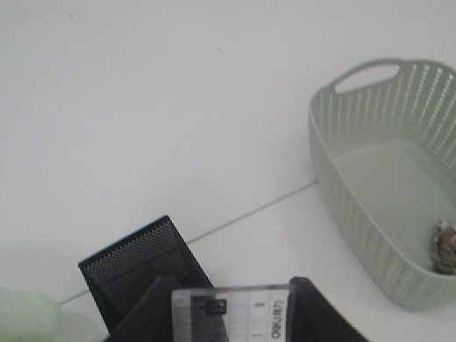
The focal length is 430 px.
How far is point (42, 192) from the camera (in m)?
0.47
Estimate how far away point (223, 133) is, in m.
0.50
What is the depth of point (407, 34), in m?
0.57
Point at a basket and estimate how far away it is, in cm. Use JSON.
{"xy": [365, 219], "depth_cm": 32.2}
